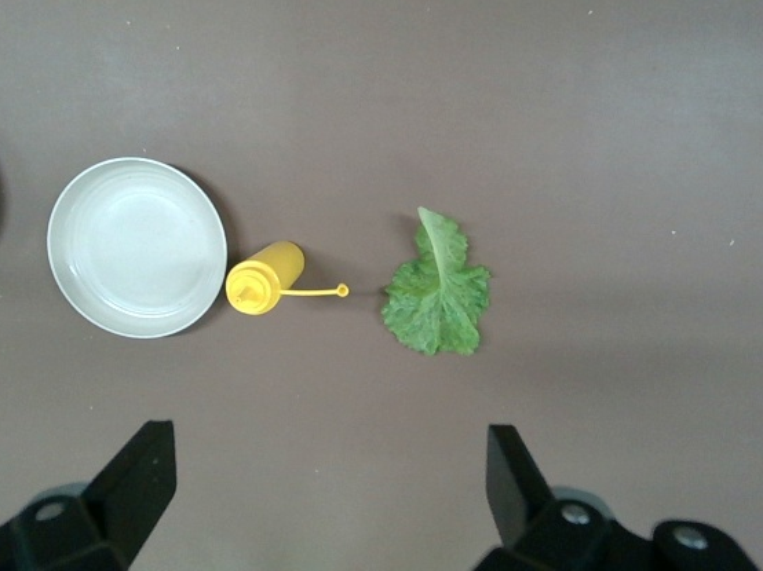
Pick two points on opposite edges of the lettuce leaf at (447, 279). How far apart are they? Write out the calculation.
Physical size ≈ 13.7 cm
Opposite edges: (418, 350), (465, 236)
Size in the image = √((465 − 418)² + (350 − 236)²) = 123 px
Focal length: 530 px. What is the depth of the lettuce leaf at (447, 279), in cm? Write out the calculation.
Distance = focal length × physical size ÷ size in the image = 530 × 13.7 ÷ 123 = 59.0 cm
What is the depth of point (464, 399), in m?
0.613
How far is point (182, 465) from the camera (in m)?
0.636
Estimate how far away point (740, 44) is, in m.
0.547
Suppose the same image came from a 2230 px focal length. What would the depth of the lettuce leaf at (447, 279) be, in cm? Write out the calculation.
Distance = focal length × physical size ÷ size in the image = 2230 × 13.7 ÷ 123 = 248.4 cm
